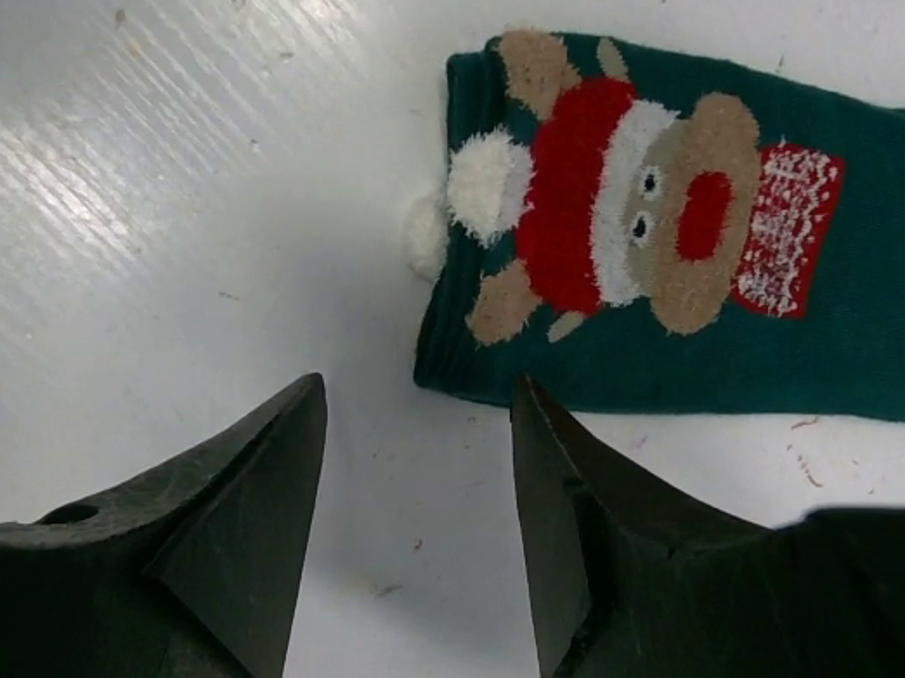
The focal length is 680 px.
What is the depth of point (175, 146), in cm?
14.7
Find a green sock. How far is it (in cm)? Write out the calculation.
Pixel: (690, 234)
Endpoints: (696, 411), (723, 64)
Size in pixels = √((723 - 696)² + (411 - 64)²) = 348 px
True size ≈ 8.5 cm
Distance from the camera = focal length × true size / size in pixels = 680 × 8.5 / 348 = 16.6 cm
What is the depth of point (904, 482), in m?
0.205
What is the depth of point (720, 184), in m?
0.159
